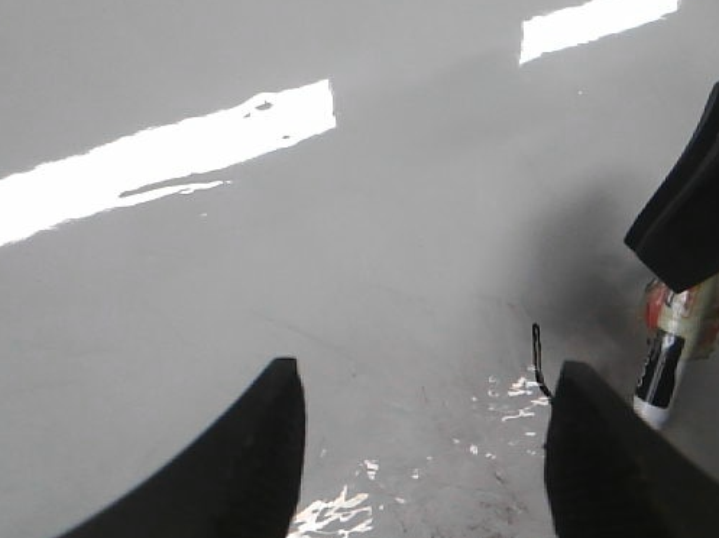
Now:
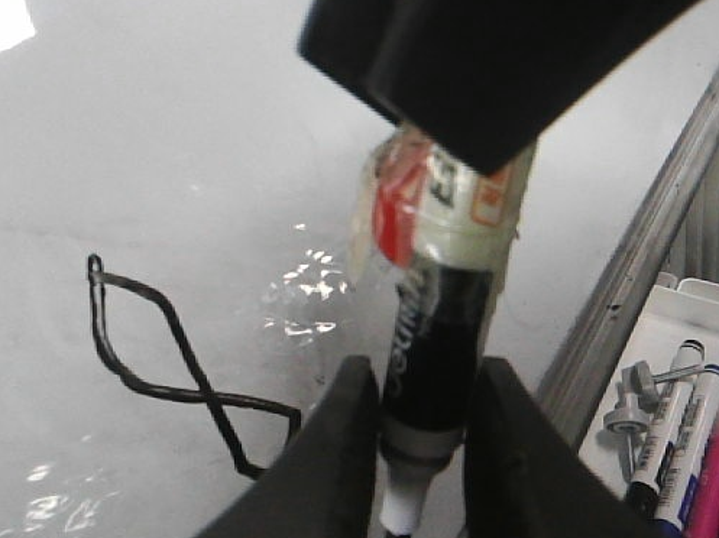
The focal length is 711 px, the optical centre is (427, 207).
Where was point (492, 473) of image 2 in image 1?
on the gripper
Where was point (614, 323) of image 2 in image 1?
out of view
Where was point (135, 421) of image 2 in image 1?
hidden
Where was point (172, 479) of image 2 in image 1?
hidden
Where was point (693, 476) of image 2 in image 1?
out of view
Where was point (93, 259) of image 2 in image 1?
[536, 327]
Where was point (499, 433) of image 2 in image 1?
on the gripper
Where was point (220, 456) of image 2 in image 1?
hidden
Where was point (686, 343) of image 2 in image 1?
out of view
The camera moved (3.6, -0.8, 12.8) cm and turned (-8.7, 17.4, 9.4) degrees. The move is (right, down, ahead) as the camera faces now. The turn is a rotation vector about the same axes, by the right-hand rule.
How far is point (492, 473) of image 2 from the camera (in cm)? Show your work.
Match in image 1: it moves with the camera, so can't triangulate
Estimated depth ≈ 8.7 cm
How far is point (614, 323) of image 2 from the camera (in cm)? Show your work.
Match in image 1: out of view, so can't triangulate
Estimated depth ≈ 25.9 cm
